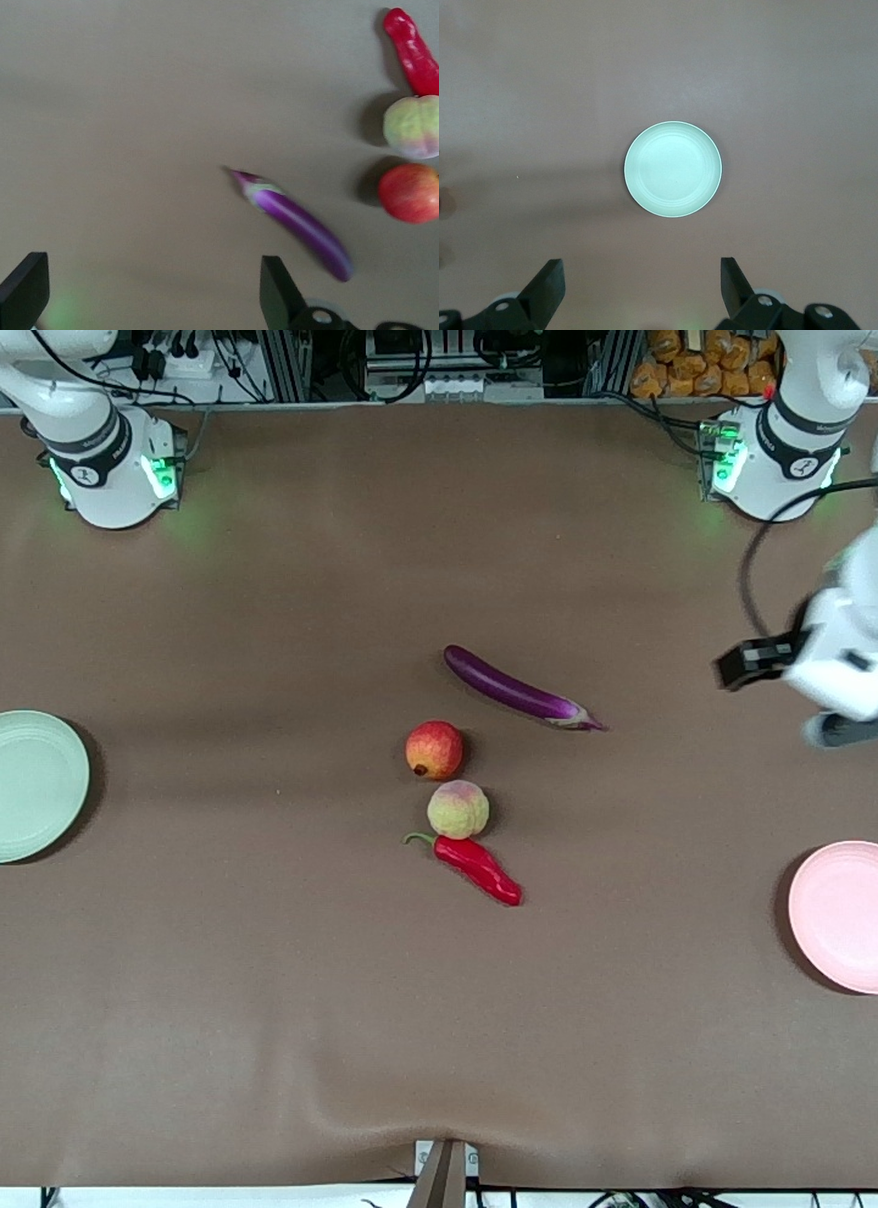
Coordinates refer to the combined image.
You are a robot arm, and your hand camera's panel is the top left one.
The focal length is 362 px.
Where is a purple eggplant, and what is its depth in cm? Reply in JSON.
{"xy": [297, 224], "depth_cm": 50.0}
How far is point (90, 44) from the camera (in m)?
0.465
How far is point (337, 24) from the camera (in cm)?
44.3
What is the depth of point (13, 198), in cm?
54.8
